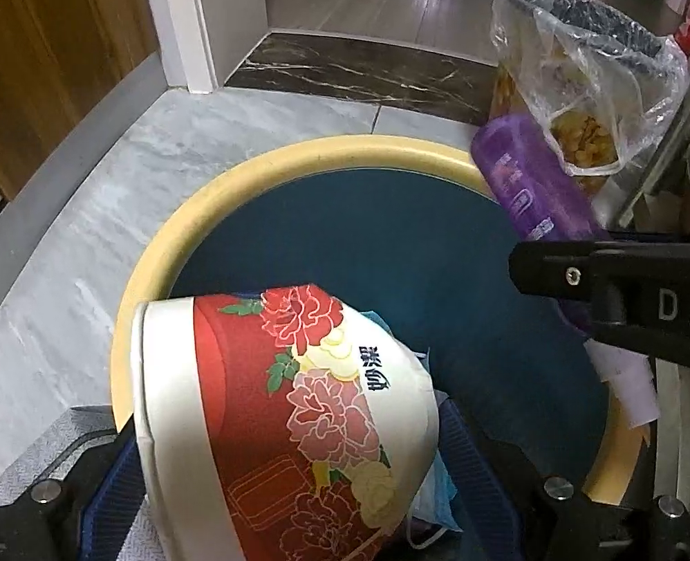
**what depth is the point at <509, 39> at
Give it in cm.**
41.5 cm.

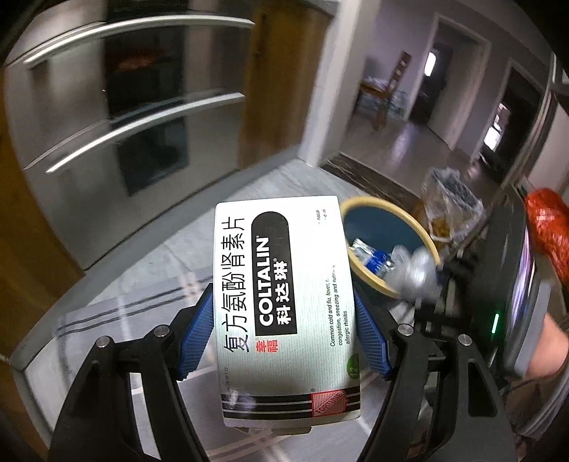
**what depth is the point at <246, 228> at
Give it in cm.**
10.9 cm.

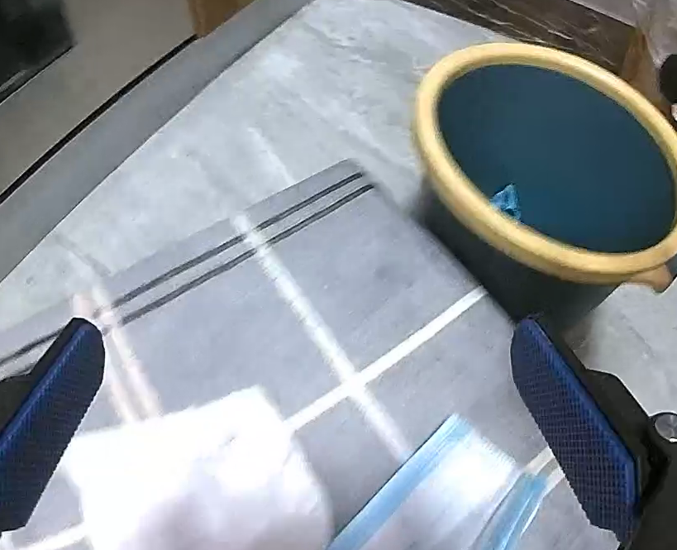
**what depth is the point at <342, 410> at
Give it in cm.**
29.4 cm.

